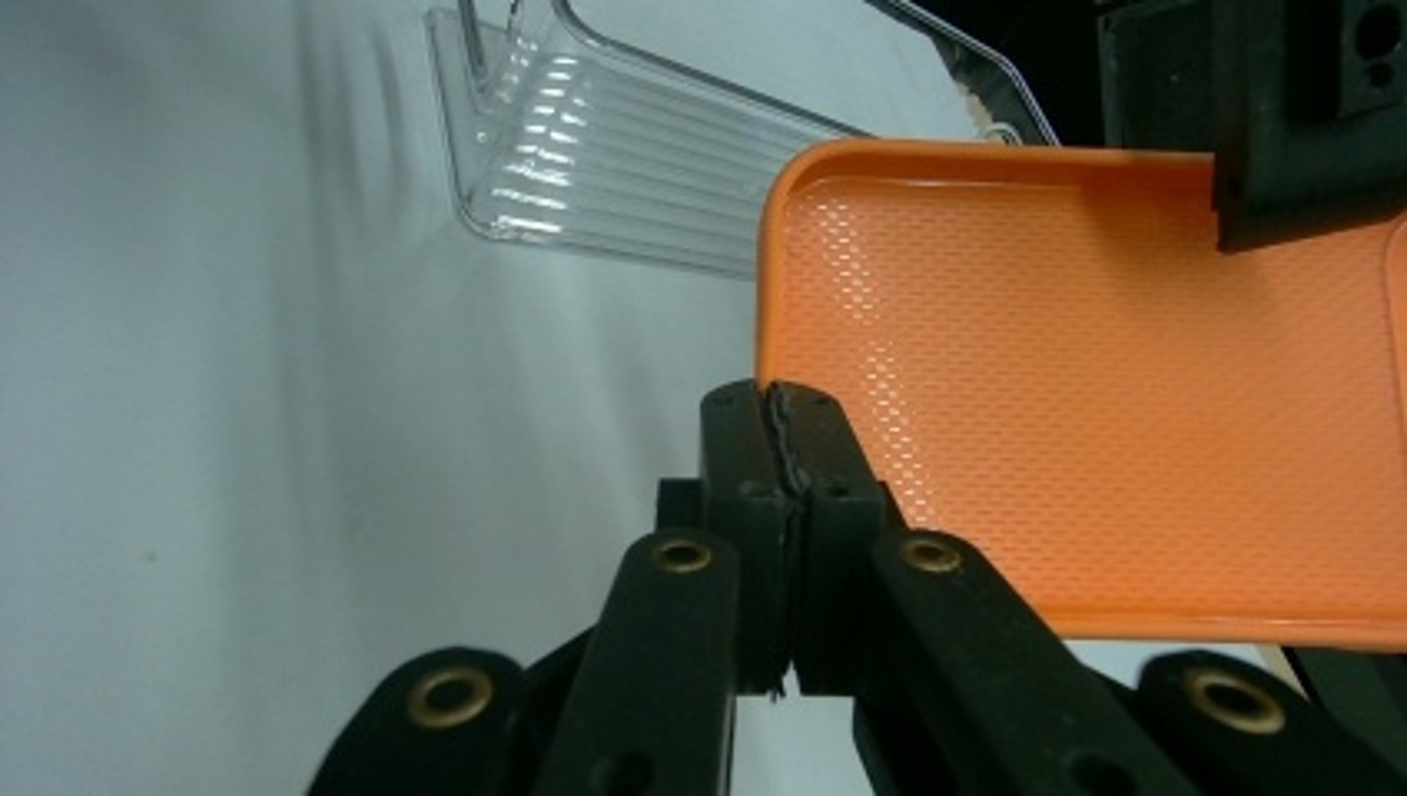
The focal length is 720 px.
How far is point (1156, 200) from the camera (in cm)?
10.0
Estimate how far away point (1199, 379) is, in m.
0.099
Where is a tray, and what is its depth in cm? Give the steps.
Pixel: (1119, 389)
Endpoints: (1074, 635), (1096, 155)
Size in the image = sqrt((1096 - 1074)^2 + (635 - 155)^2) = 481 px
Actual size: about 6.4 cm
Depth = focal length * actual size / size in the image = 720 * 6.4 / 481 = 9.6 cm
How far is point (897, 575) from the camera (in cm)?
6.3
